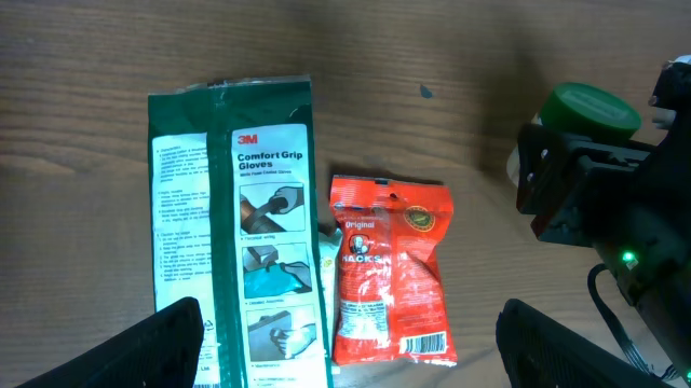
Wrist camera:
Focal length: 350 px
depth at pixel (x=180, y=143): 0.28 m.
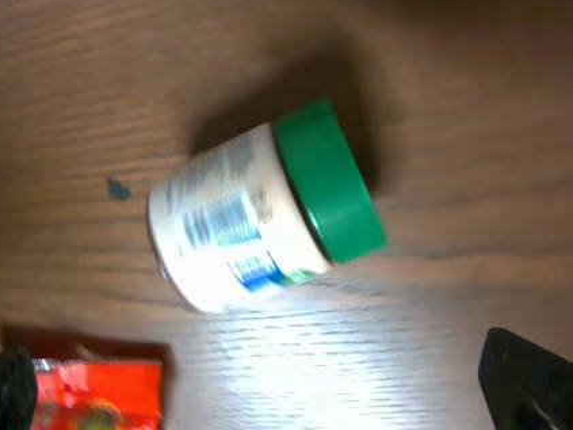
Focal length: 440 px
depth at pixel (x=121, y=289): 0.24 m.
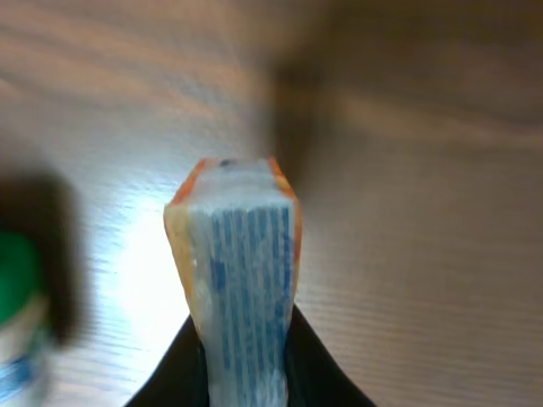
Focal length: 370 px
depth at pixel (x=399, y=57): 0.17 m.
